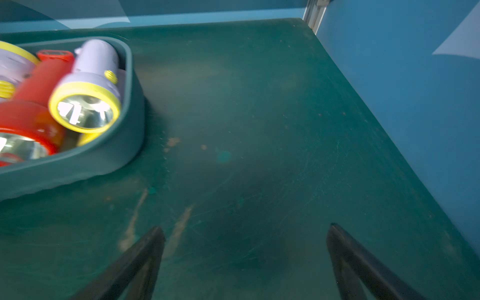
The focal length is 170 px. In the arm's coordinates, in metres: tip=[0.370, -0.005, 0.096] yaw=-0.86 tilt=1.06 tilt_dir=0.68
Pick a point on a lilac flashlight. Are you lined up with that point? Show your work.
Lilac flashlight: pixel (91, 78)
Where the gripper would land if it went straight down: (234, 252)
Offset right in the image ~ -0.139 m
Offset up in the image ~ 0.122 m
Image right, in the arm's axes = (cos(yaw), sin(yaw)) = (cos(-0.86), sin(-0.86)) = (0.652, -0.758)
Image up, in the arm's axes = (-sin(yaw), cos(yaw)) = (0.758, 0.652)
Move = offset right * image right + offset up * image up = -0.139 * (0.652, -0.758) + 0.122 * (0.758, 0.652) = (0.002, 0.185) m
Target = tip + move = (0.370, -0.005) + (0.002, 0.185) = (0.372, 0.180) m
Distance to move = sqrt(0.002**2 + 0.185**2) = 0.185 m
Lined up (within 0.02 m)? 0.185 >= 0.02, so no
